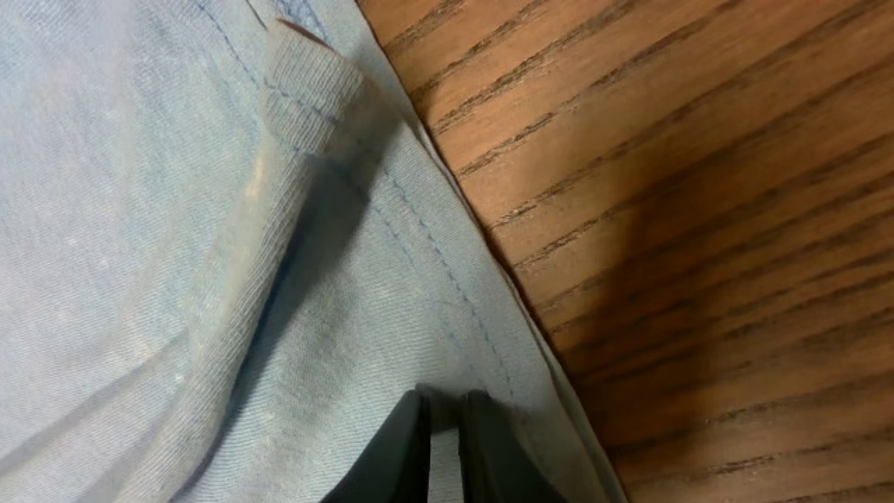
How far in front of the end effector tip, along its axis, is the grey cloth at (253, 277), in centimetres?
1.8 cm
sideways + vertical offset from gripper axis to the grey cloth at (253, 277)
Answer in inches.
Left: 1.7 in / up: 0.9 in
